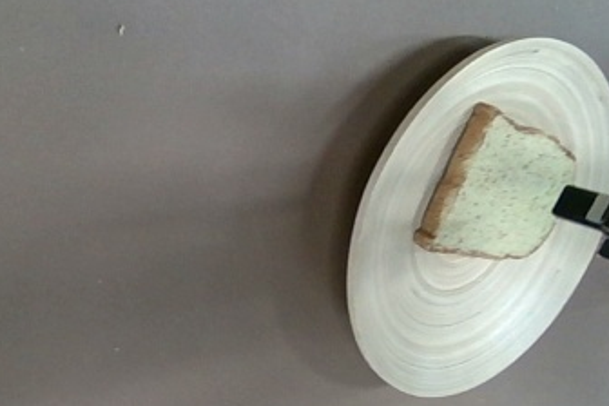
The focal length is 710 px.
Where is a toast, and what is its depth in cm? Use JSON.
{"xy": [504, 182], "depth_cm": 55.7}
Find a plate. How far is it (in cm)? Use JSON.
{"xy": [468, 319], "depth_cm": 62.2}
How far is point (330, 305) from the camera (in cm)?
56.7
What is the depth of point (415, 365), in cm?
59.4
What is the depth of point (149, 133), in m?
0.433
